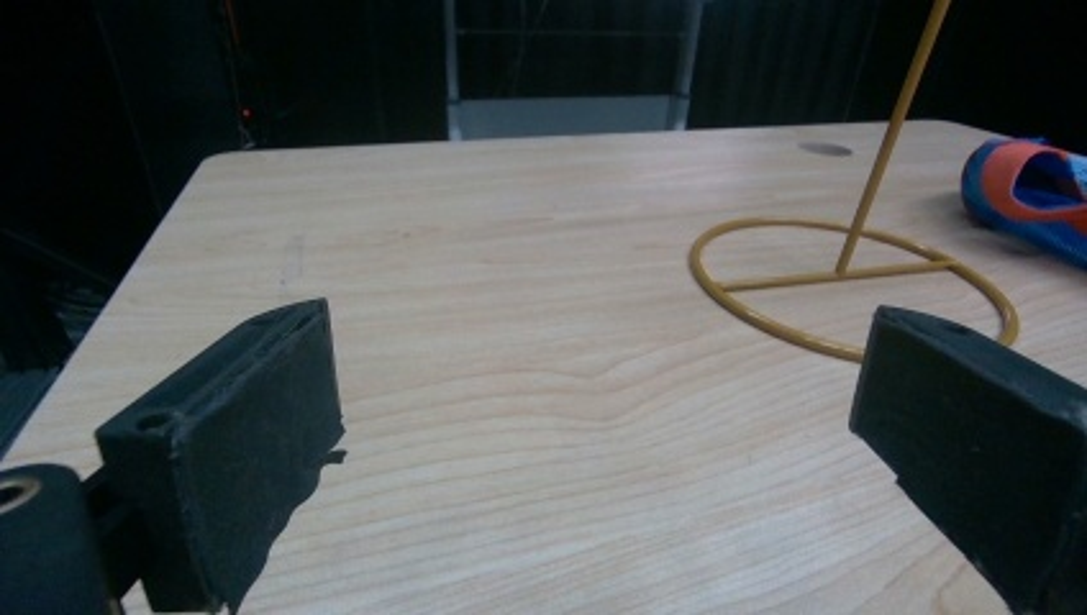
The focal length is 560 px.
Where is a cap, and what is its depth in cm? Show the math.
Pixel: (1026, 193)
Endpoints: (1016, 237), (1054, 150)
Size in pixels = √((1054 - 1016)² + (237 - 150)²) = 95 px
Real size ≈ 5.8 cm
Depth = focal length × real size / size in pixels = 560 × 5.8 / 95 = 34.2 cm
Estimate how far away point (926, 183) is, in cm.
45.8
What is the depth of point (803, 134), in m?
0.584
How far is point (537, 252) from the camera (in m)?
0.322
